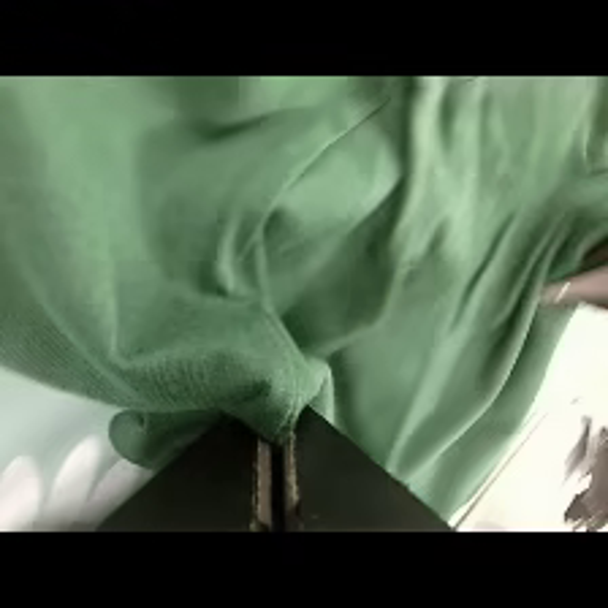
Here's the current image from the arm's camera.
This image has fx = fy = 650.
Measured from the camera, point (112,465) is 22 centimeters away.
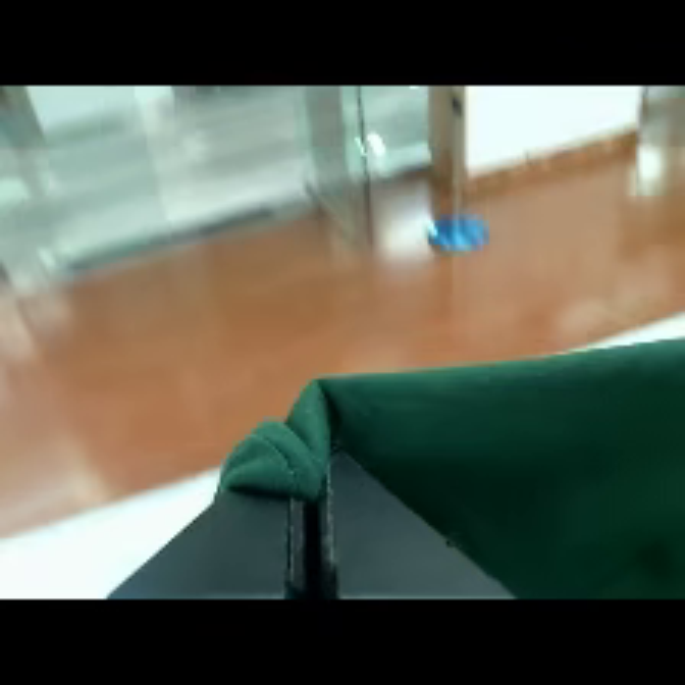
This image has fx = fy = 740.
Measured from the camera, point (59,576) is 86 centimeters away.
